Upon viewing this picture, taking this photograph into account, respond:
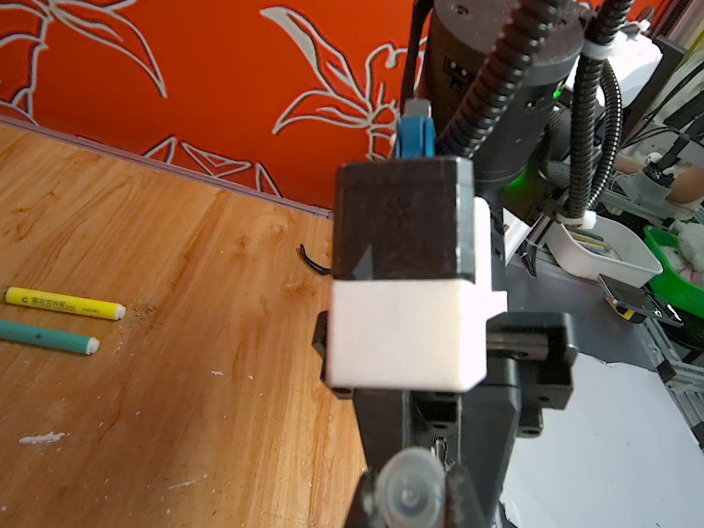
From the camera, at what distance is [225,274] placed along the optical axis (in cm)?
55.4

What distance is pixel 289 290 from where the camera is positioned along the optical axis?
0.566 meters

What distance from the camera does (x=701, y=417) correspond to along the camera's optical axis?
0.626 metres

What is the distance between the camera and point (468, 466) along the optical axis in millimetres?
136

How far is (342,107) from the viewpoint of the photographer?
663mm

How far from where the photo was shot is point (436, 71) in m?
0.152

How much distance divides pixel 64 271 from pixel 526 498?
55.7cm

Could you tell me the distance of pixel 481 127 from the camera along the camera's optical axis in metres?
0.101

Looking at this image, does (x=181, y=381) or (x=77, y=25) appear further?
(x=77, y=25)

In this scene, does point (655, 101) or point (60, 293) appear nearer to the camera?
point (655, 101)

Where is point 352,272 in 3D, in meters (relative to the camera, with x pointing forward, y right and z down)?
(0.089, 0.001, 0.002)

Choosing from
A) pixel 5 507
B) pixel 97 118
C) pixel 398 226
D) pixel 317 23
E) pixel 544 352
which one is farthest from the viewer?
pixel 97 118

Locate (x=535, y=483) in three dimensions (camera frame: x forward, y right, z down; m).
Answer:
(0.469, 0.214, 0.238)

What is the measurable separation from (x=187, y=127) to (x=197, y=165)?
6.2 cm

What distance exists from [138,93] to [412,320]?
28.42 inches

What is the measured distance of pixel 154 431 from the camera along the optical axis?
40.9 cm

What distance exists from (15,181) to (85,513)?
399mm

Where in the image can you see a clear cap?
(410, 499)
